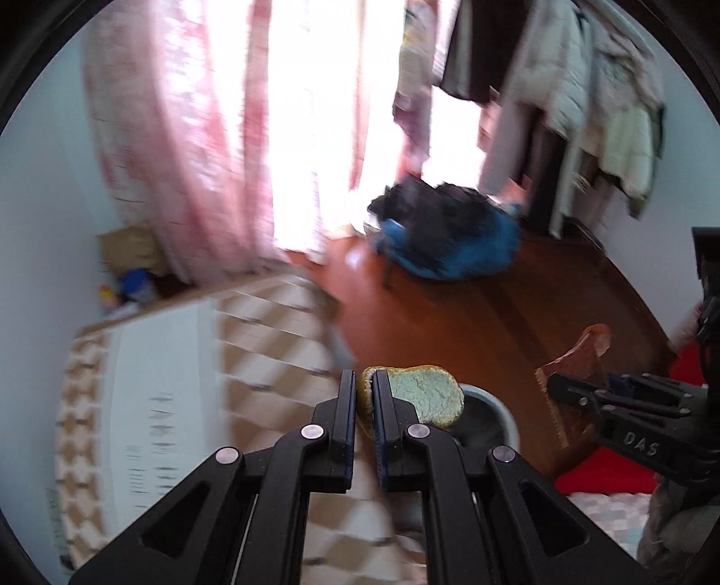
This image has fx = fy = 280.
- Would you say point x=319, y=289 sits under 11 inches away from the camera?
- No
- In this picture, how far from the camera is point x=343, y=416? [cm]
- 8.7 centimeters
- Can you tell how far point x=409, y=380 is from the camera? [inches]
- 5.9 inches
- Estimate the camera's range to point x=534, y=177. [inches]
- 35.3 inches
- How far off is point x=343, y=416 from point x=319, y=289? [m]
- 0.484 meters
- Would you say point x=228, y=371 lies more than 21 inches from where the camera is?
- No
